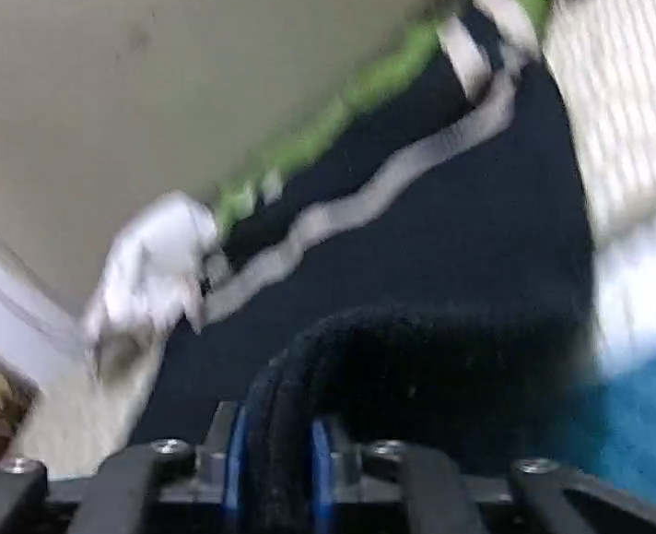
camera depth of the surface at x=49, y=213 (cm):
92.9
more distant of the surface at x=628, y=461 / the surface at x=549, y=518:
surface at x=628, y=461
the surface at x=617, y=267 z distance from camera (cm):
20.8
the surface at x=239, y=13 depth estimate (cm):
65.3
